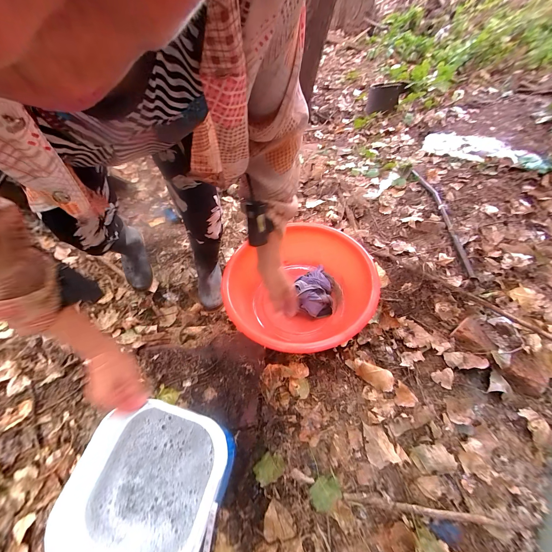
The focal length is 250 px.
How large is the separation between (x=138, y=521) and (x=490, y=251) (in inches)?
53.00

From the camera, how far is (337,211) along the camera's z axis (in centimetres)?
115.2

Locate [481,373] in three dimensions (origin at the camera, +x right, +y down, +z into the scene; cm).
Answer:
(59.9, 28.6, 71.8)

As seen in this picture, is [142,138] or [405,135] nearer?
[142,138]

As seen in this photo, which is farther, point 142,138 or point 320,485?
point 320,485

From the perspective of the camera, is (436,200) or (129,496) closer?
(129,496)

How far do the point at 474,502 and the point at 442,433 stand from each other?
14.1 cm

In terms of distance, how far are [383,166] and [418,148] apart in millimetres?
310

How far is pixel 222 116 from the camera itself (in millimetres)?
237

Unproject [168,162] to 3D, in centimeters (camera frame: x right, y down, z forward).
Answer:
(-24.5, -25.8, 55.8)

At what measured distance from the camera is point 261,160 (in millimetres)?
383

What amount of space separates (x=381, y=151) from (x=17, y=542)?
2.047 metres

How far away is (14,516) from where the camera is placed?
1.922ft

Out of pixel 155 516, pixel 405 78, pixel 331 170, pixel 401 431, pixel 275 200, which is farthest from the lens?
pixel 405 78

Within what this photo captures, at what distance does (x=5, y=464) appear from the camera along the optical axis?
650 mm

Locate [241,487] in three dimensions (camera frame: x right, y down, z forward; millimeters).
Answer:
(-85, 521, 606)

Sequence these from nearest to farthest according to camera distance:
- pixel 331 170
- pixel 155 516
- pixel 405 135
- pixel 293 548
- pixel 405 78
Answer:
pixel 155 516
pixel 293 548
pixel 331 170
pixel 405 135
pixel 405 78

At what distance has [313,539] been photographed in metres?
0.542

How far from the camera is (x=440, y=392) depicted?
2.298 ft

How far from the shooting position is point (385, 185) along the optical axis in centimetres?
127.1

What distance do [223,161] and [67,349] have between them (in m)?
0.911

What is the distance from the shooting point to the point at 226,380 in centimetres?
73.1

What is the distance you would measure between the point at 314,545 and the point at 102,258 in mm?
1146
